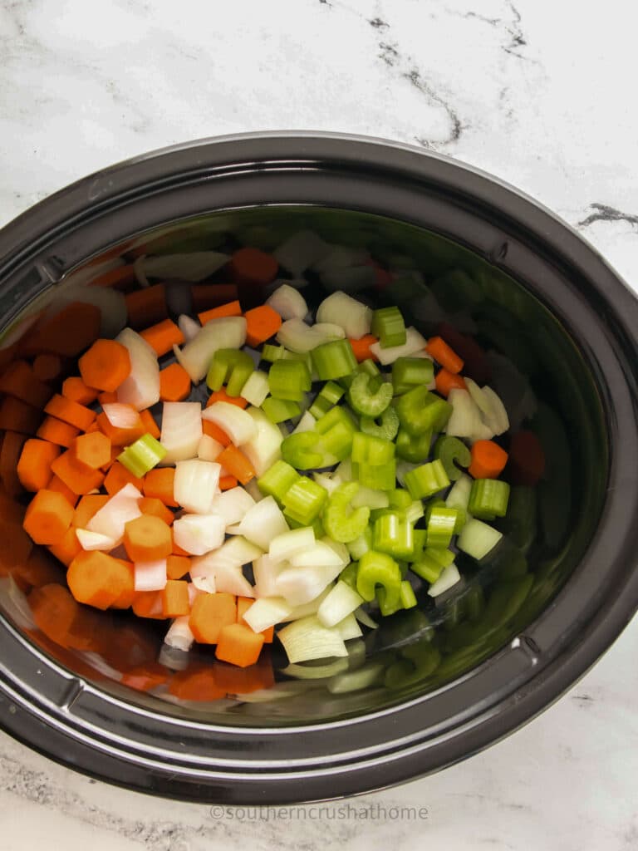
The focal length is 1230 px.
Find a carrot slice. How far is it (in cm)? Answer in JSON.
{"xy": [99, 578], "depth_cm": 49.8}
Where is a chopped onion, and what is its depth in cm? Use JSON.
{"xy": [139, 373], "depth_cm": 52.2}
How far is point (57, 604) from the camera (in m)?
0.490
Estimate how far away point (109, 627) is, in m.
0.503
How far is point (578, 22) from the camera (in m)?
0.551
